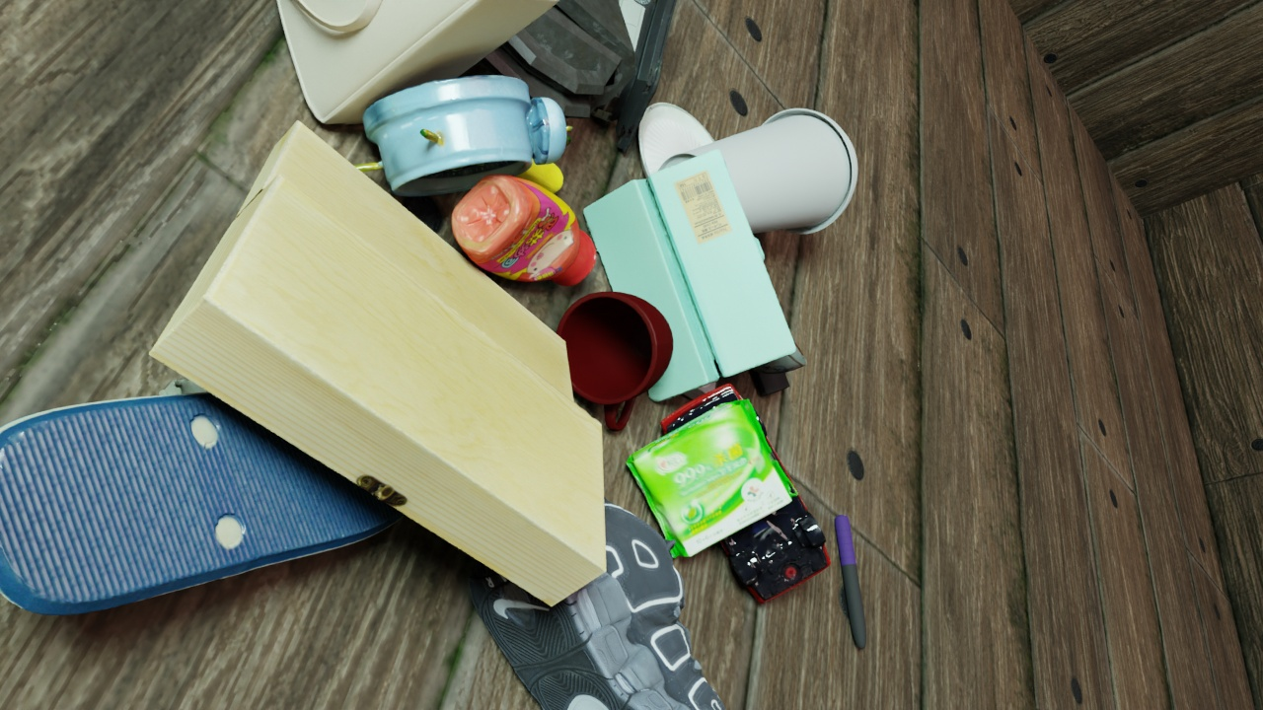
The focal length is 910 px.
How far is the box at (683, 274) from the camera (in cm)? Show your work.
Edge pixels: (655, 172), (729, 377)
True size parallel to the image plane ≈ 18.5 cm
Size in pixels = sqrt((729 - 655)^2 + (377 - 172)^2) = 218 px
Depth = focal length * true size / size in pixels = 910 * 18.5 / 218 = 77.2 cm
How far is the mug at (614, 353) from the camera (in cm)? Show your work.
Edge pixels: (645, 300), (576, 394)
True size parallel to the image plane ≈ 9.4 cm
Size in pixels = sqrt((645 - 576)^2 + (394 - 300)^2) = 117 px
Depth = focal length * true size / size in pixels = 910 * 9.4 / 117 = 73.1 cm
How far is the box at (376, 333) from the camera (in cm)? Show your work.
Edge pixels: (184, 296), (606, 562)
True size parallel to the image plane ≈ 29.8 cm
Size in pixels = sqrt((606 - 184)^2 + (562 - 296)^2) = 499 px
Depth = focal length * true size / size in pixels = 910 * 29.8 / 499 = 54.3 cm
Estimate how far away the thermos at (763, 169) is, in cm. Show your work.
Edge pixels: (660, 167), (858, 167)
True size parallel to the image plane ≈ 19.8 cm
Size in pixels = 858 - 660 = 198 px
Depth = focal length * true size / size in pixels = 910 * 19.8 / 198 = 91.0 cm
